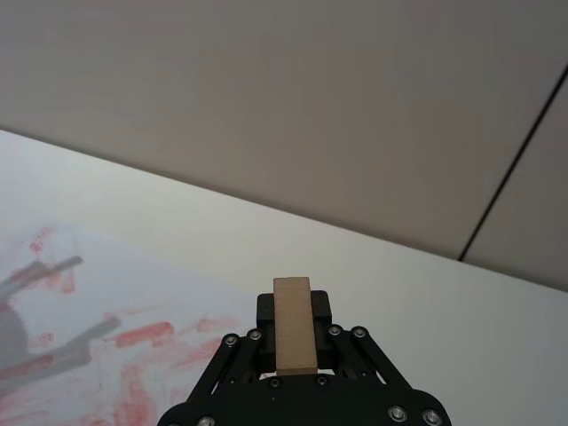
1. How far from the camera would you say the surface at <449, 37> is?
26.5 cm
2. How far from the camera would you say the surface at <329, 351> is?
14.5 cm
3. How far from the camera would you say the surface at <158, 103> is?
40.6 cm
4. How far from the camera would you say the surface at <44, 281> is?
31.3 cm
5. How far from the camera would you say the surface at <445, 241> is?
35.9 cm
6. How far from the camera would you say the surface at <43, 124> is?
50.5 cm
